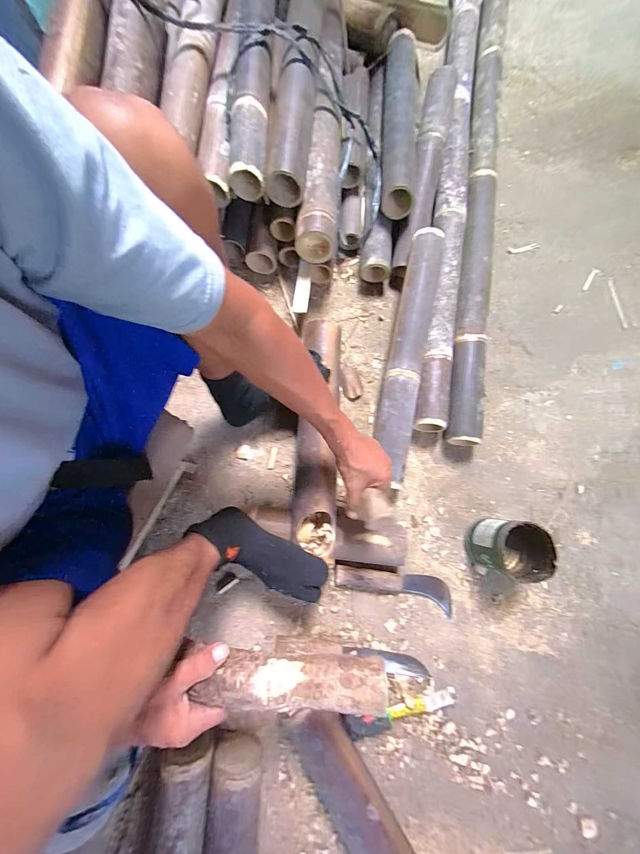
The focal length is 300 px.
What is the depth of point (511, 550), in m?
0.514
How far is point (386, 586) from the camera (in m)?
0.572
